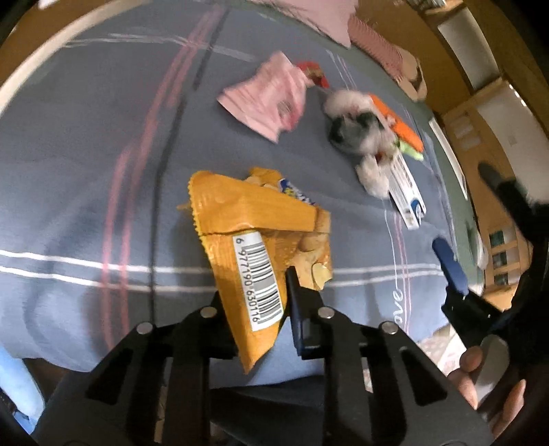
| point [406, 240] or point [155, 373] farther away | point [406, 240] |
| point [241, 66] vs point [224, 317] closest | point [224, 317] |
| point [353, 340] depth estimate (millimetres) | 61 |
